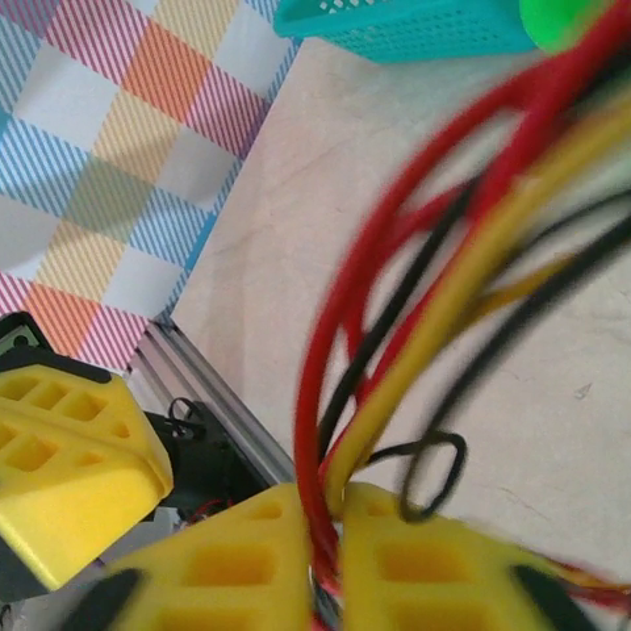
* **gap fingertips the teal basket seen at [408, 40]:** 41.9 centimeters.
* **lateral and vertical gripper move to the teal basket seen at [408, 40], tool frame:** 7.1 centimeters right, then 9.0 centimeters up.
